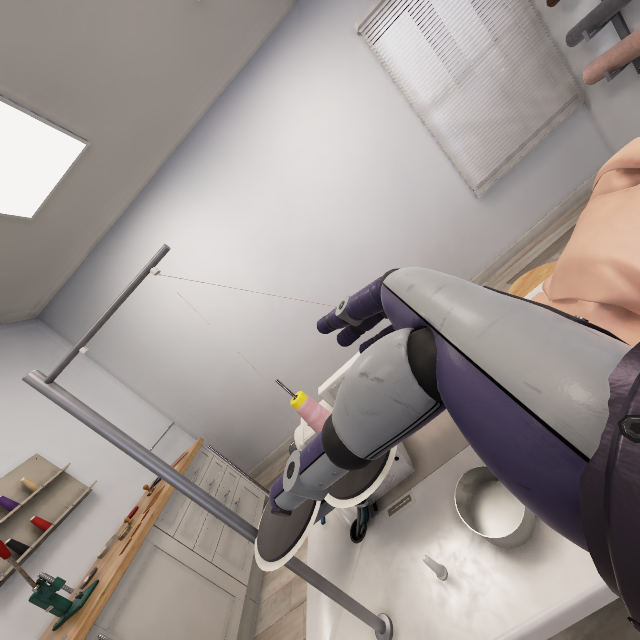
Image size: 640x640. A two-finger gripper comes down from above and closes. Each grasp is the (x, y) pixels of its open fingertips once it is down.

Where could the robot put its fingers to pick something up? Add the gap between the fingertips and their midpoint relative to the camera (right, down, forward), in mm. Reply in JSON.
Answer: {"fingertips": [[429, 581], [442, 554]], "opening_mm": 45, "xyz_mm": [194, 414, 413]}

